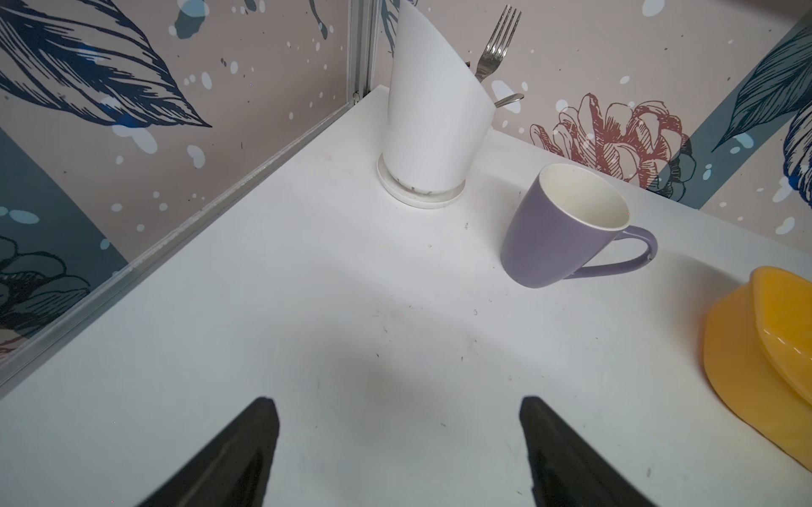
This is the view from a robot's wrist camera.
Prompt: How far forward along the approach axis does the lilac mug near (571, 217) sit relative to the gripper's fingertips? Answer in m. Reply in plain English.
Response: To be level with the lilac mug near (571, 217), the gripper must still advance 0.146 metres.

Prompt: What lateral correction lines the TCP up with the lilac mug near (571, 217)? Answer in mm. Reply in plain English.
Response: Lining my fingers up with the lilac mug near (571, 217) takes a sideways move of 132 millimetres to the right.

